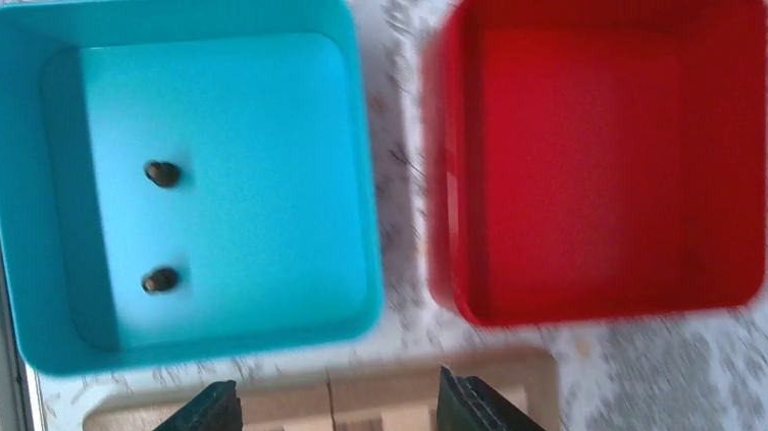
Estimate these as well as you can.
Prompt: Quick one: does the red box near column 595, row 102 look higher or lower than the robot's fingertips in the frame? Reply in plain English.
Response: In the frame, the red box near column 595, row 102 appears higher than the robot's fingertips.

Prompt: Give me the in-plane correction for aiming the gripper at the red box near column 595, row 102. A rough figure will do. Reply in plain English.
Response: Needs 160 mm right and 36 mm up to point at the red box.

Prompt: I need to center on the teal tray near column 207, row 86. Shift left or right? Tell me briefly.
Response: Left, as far as I can tell.

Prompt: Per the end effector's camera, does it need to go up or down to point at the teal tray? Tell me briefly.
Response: Up in the wrist-cam view.

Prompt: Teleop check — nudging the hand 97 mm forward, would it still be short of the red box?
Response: Yes

